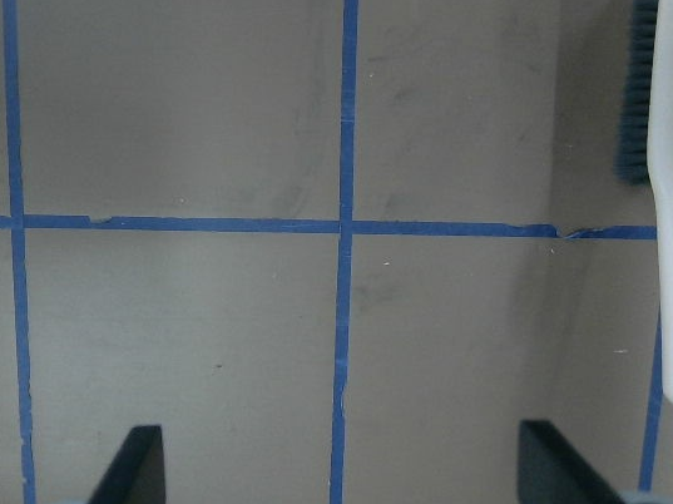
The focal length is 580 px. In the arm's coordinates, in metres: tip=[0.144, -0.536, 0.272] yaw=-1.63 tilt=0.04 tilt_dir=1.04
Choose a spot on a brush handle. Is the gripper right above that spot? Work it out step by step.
Brush handle: pixel (672, 72)
Spot straight below the gripper: (326, 276)
Error right in the image ≈ 0.215 m
Error up in the image ≈ 0.136 m
Image right, in the arm's axes = (cos(yaw), sin(yaw)) = (cos(-1.63), sin(-1.63)) = (-0.059, -0.998)
Image up, in the arm's axes = (-sin(yaw), cos(yaw)) = (0.998, -0.059)
Move = error right · image right + error up · image up = 0.215 · (-0.059, -0.998) + 0.136 · (0.998, -0.059) = (0.123, -0.223) m
New position = tip + move = (0.144, -0.536) + (0.123, -0.223) = (0.267, -0.759) m
Distance to move = √(0.123² + (-0.223)²) = 0.255 m
Lined up (within 0.02 m)? 0.255 ≥ 0.02, so no
